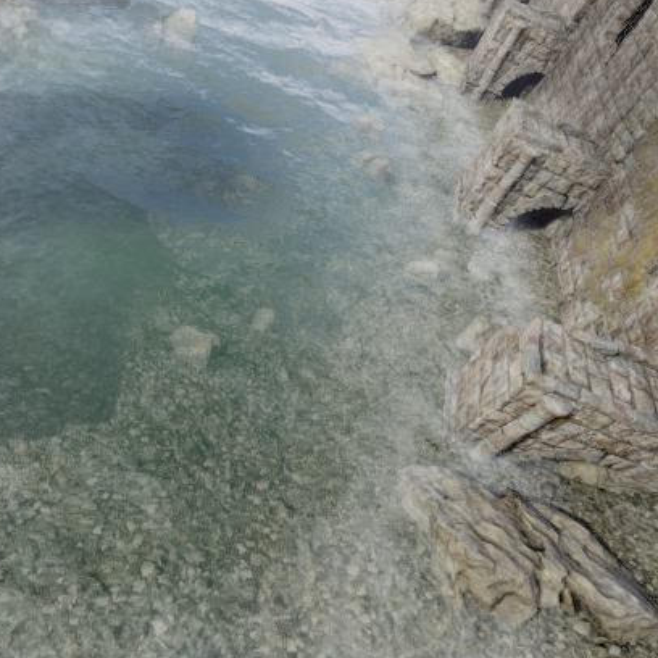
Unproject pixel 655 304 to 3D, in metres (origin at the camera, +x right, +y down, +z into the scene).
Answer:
(7.69, -0.55, 13.35)

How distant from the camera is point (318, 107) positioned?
75.1ft

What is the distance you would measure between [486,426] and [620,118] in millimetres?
12080

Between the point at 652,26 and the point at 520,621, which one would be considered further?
the point at 652,26

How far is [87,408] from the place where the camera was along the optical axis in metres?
10.7

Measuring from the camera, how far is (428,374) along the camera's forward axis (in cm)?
1407

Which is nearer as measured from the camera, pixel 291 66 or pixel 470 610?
pixel 470 610

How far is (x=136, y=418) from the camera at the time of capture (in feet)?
35.9

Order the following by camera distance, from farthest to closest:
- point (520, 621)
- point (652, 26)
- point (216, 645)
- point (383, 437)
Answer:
point (652, 26) > point (383, 437) > point (520, 621) > point (216, 645)

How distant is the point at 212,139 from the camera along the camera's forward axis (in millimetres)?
19492

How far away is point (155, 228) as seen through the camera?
50.9ft

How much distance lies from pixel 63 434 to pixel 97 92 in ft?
47.3

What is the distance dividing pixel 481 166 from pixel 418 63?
33.8 feet

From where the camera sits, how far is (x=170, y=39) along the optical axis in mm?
21542

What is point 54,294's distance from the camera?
1226 centimetres

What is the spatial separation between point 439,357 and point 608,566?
241 inches

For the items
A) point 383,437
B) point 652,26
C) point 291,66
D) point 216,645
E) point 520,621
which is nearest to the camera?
point 216,645

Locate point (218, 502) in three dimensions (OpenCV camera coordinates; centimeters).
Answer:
(-230, 358, 1025)

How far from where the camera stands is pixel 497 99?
25.6 metres

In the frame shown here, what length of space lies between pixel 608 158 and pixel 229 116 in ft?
44.2

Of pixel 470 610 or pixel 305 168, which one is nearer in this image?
pixel 470 610

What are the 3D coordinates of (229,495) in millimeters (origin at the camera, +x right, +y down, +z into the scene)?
(-2097, 3489, 10414)

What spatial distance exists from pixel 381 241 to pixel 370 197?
2.42m
